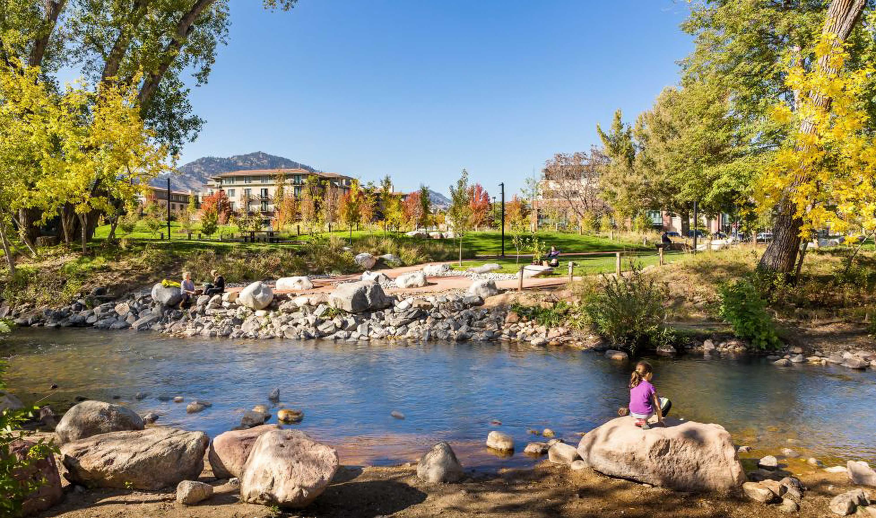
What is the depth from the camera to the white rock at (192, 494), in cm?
500.4
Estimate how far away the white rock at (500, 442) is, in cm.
714.1
